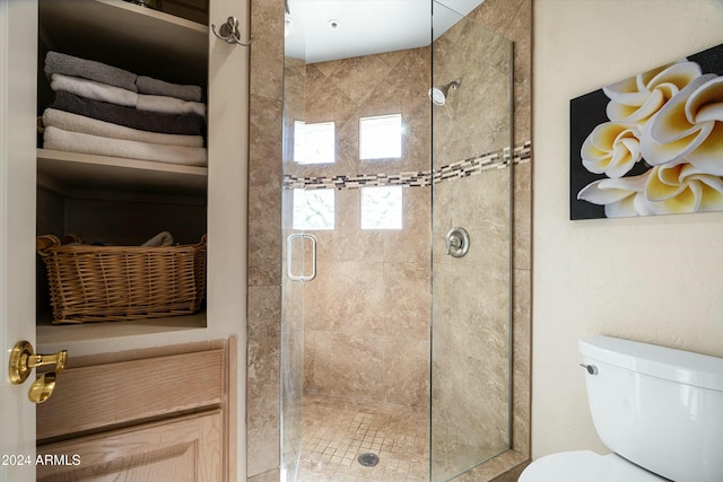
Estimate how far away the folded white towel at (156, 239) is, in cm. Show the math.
Endpoints: (140, 245), (173, 242)
Real size ≈ 10.2 cm
Size in pixels = √((173 − 140)² + (245 − 242)²) = 33 px
Focal length ≈ 310 px
Distance = focal length × real size ÷ size in pixels = 310 × 10.2 ÷ 33 = 95.8 cm
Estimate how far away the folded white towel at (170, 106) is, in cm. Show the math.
Endpoints: (136, 101), (205, 109)
Real size ≈ 19.3 cm
Size in pixels = √((205 − 136)² + (109 − 101)²) = 69 px
Distance = focal length × real size ÷ size in pixels = 310 × 19.3 ÷ 69 = 86.7 cm
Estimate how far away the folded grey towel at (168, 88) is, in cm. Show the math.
Endpoints: (135, 83), (202, 96)
Real size ≈ 19.3 cm
Size in pixels = √((202 − 135)² + (96 − 83)²) = 68 px
Distance = focal length × real size ÷ size in pixels = 310 × 19.3 ÷ 68 = 88.0 cm
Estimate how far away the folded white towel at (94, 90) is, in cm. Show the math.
Endpoints: (50, 81), (137, 100)
Real size ≈ 22.2 cm
Size in pixels = √((137 − 50)² + (100 − 81)²) = 89 px
Distance = focal length × real size ÷ size in pixels = 310 × 22.2 ÷ 89 = 77.3 cm
